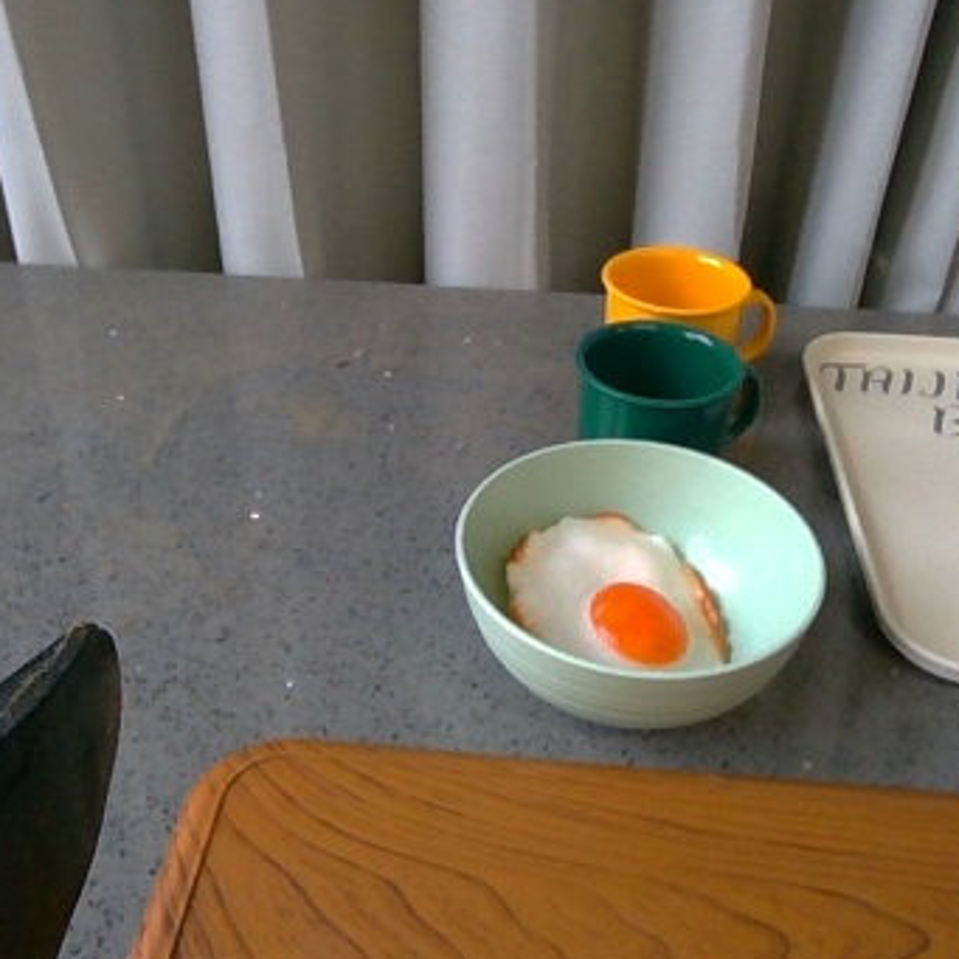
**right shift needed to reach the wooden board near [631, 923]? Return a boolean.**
true

